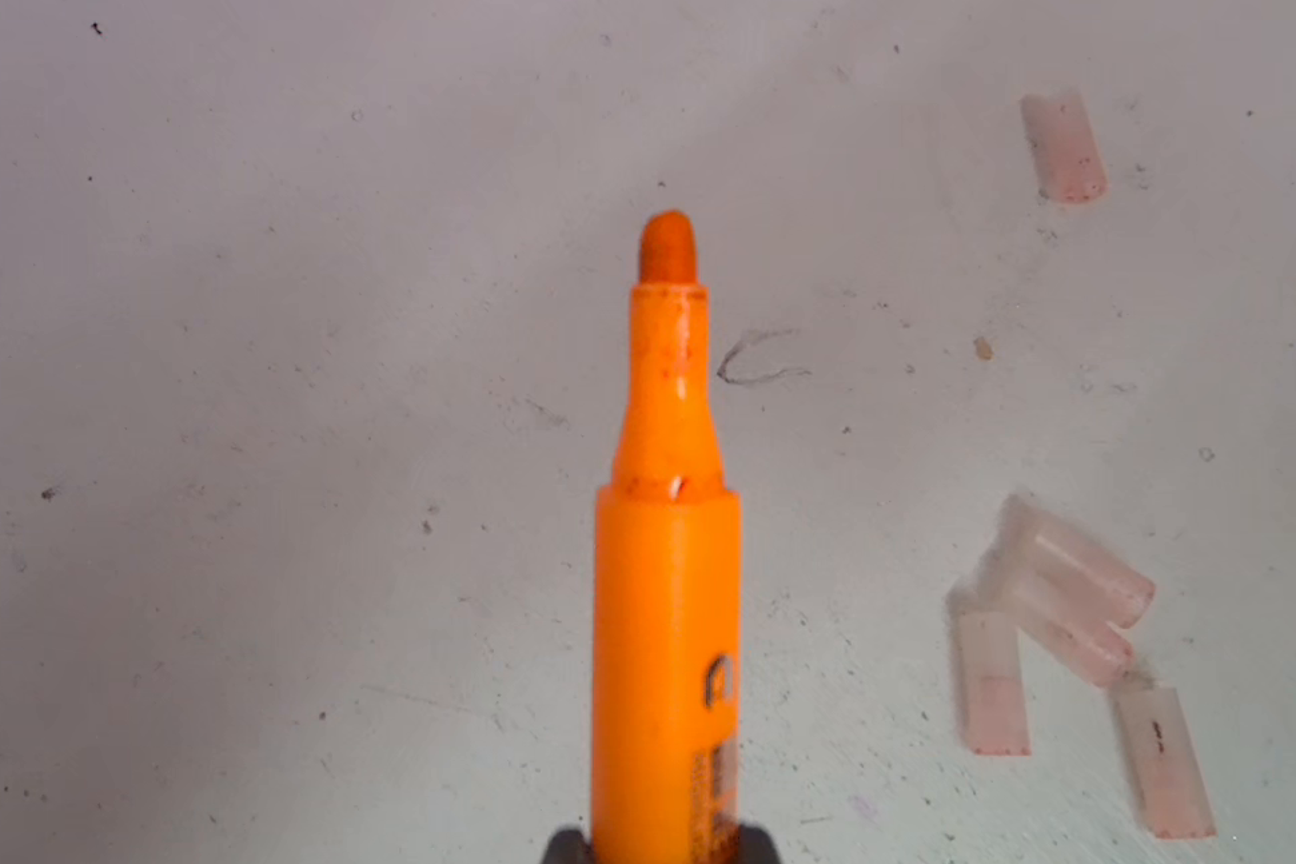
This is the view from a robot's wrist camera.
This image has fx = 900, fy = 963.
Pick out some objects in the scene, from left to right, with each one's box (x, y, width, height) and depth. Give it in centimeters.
pink eraser: [956, 609, 74, 147]; 25.2 cm
pink eraser: [1002, 495, 153, 133]; 27.2 cm
pink eraser: [1020, 89, 88, 115]; 31.4 cm
pink eraser: [1112, 678, 104, 162]; 24.7 cm

